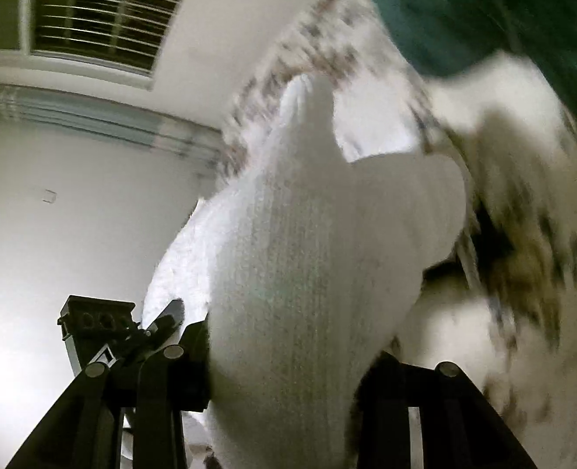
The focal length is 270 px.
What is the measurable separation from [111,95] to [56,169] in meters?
0.703

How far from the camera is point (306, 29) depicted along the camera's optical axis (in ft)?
2.752

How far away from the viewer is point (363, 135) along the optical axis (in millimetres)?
520

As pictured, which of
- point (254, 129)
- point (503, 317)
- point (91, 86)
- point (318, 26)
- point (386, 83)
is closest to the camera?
point (503, 317)

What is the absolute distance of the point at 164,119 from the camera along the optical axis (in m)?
1.698

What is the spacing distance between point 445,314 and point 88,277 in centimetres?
198.7

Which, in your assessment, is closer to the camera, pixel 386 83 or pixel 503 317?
pixel 503 317

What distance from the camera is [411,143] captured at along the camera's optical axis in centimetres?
42.0

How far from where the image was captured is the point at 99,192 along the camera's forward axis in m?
1.641

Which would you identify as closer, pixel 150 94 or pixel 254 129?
pixel 254 129

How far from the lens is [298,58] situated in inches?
33.27

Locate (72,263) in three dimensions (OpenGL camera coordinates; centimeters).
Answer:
(-149.3, -21.0, -142.1)

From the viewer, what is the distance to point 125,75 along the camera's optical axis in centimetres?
139.6

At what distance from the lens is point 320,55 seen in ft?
2.354

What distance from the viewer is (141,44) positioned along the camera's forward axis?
1.221m

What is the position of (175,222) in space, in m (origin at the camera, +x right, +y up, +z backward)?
(-0.881, 0.095, -1.975)

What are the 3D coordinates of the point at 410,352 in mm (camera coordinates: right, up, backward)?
(187, -180, -352)

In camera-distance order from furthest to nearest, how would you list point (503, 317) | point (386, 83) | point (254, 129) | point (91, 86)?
point (91, 86), point (254, 129), point (386, 83), point (503, 317)

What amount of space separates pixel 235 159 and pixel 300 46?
1.842 feet

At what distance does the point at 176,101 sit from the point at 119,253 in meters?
1.140

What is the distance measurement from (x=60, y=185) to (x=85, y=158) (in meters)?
0.300

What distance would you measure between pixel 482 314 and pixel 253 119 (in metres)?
1.067
